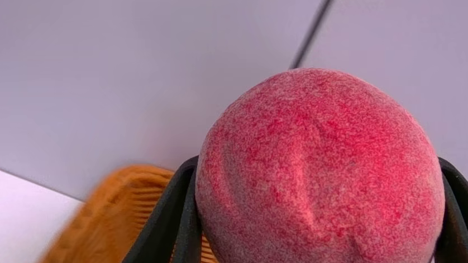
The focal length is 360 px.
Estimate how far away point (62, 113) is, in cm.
26.6
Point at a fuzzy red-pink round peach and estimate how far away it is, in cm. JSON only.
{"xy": [320, 187], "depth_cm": 8.2}
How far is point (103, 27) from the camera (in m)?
0.21
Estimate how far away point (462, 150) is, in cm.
23.8
